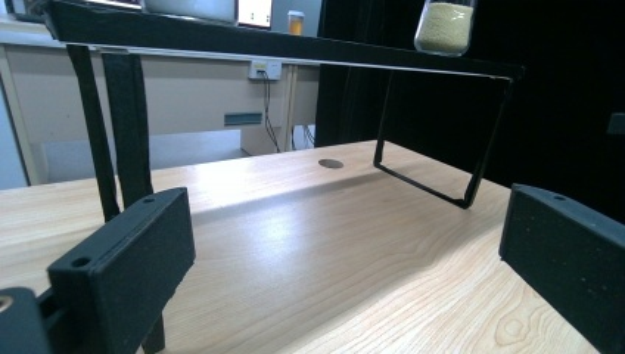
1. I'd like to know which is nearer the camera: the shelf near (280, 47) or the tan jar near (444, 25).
Closer: the shelf
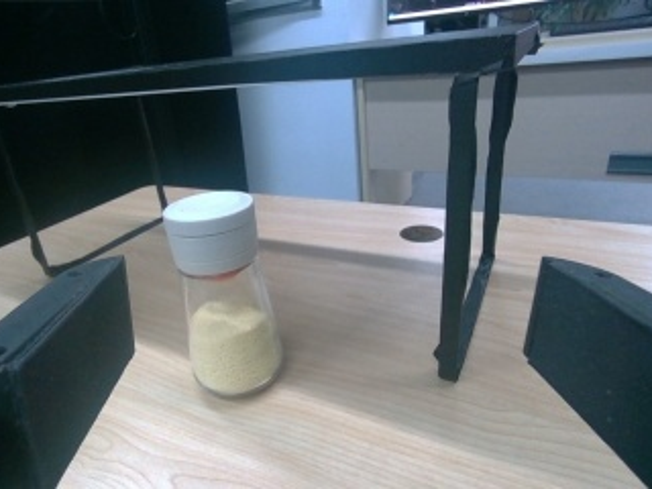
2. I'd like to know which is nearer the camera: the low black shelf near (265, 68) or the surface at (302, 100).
Closer: the low black shelf near (265, 68)
